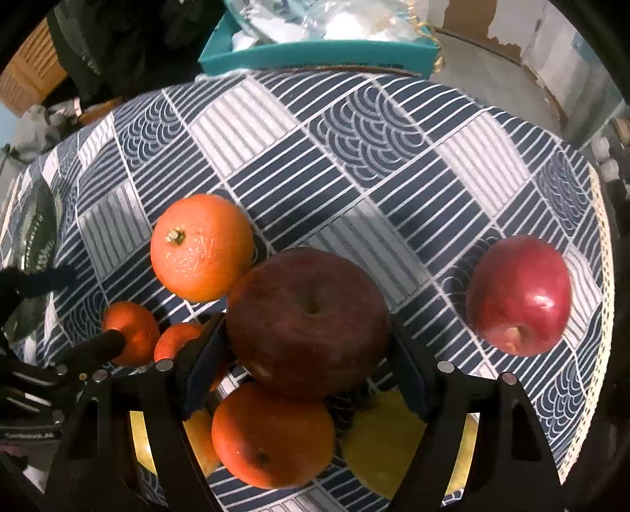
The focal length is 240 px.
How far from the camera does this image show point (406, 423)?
0.082 meters

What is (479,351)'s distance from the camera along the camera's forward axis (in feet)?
0.409

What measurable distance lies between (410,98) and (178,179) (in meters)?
0.201

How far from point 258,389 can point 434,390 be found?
81 millimetres

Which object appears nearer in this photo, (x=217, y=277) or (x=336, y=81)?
(x=217, y=277)

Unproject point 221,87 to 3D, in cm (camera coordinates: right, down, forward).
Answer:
(-7.6, -15.2, 17.3)

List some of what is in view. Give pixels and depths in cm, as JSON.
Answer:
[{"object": "dark apple", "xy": [307, 319], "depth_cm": 8.3}]

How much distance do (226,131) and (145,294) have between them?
0.146m

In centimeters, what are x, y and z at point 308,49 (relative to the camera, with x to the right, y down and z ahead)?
(0.5, -27.1, 23.5)

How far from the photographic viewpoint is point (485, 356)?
0.123 metres

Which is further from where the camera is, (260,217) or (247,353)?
(260,217)

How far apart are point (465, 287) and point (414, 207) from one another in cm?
6.6

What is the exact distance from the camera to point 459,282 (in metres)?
0.139

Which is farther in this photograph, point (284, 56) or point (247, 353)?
point (284, 56)

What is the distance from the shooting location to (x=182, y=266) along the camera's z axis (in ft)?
0.367

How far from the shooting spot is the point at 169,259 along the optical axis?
11.3 cm

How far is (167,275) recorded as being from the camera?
0.116 meters

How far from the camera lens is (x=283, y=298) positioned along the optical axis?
0.291 feet
